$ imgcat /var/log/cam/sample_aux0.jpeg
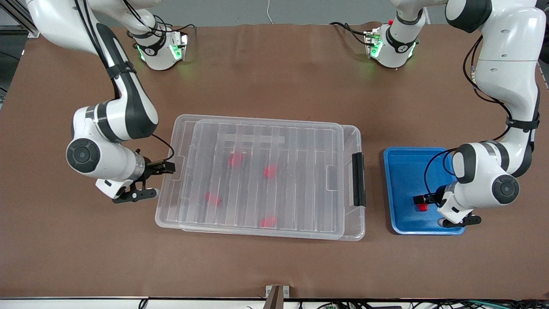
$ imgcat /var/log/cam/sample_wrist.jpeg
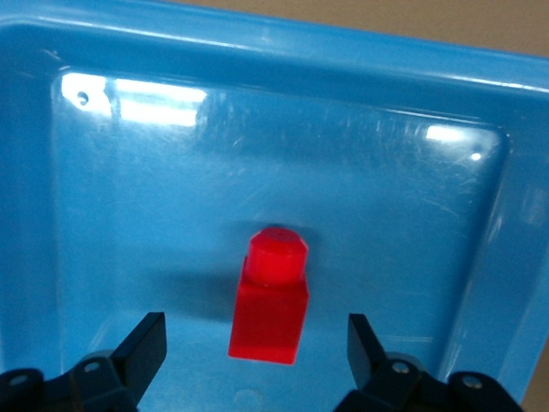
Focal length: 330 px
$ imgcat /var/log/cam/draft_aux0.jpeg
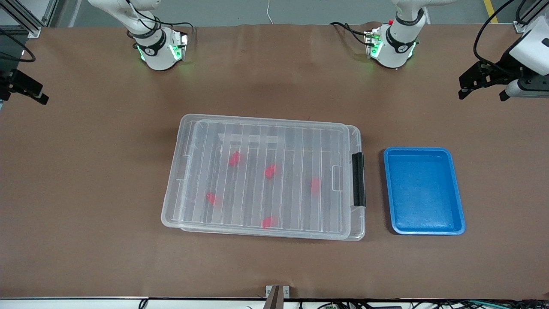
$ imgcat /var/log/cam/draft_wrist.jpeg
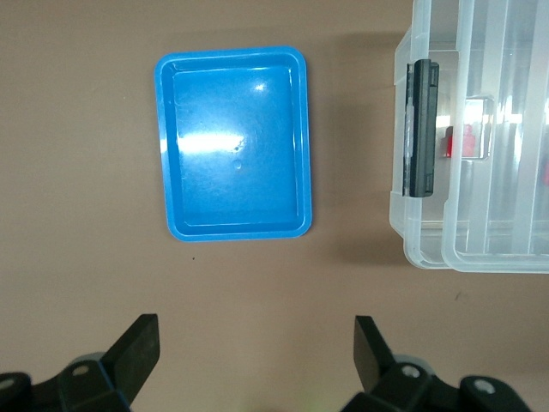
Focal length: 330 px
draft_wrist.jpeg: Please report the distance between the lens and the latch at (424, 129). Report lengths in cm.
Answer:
44.1
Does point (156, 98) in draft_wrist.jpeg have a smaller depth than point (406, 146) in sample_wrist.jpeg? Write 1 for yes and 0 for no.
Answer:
0
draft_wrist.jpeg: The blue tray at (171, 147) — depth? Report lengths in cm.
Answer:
60.7
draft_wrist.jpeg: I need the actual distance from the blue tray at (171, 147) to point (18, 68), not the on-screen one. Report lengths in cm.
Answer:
31.3
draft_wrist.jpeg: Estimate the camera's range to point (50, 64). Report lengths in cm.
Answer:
60.0
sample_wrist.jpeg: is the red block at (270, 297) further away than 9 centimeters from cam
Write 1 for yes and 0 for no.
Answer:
1
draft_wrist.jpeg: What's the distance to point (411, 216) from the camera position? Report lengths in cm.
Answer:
46.2
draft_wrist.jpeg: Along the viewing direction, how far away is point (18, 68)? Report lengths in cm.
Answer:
60.2
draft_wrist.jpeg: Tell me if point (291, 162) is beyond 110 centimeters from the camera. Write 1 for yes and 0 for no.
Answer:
0
